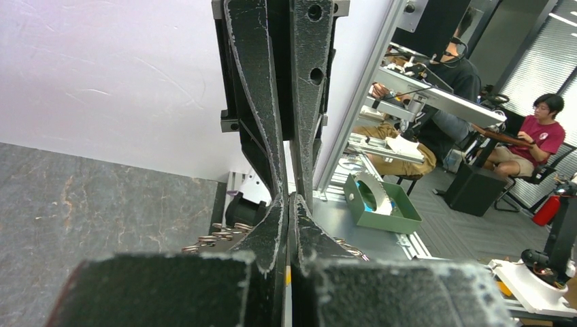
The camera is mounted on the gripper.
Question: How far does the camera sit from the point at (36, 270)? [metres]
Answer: 0.480

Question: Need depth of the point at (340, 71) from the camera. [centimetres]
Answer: 78.1

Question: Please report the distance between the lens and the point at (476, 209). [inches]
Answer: 120.9

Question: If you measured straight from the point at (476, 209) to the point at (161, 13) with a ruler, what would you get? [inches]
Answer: 133.2

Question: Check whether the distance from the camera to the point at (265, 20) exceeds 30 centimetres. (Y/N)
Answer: N.

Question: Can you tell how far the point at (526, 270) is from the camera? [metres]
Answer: 0.756

